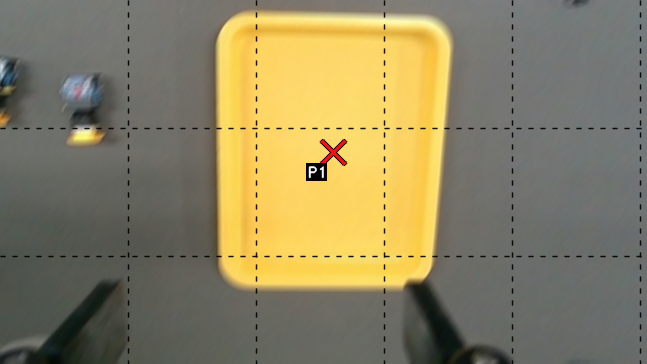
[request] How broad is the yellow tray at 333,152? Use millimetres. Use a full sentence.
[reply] The breadth of the yellow tray at 333,152 is about 267 millimetres.
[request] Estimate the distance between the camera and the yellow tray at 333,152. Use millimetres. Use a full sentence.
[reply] The photo places the yellow tray at 333,152 at a depth of 593 millimetres.
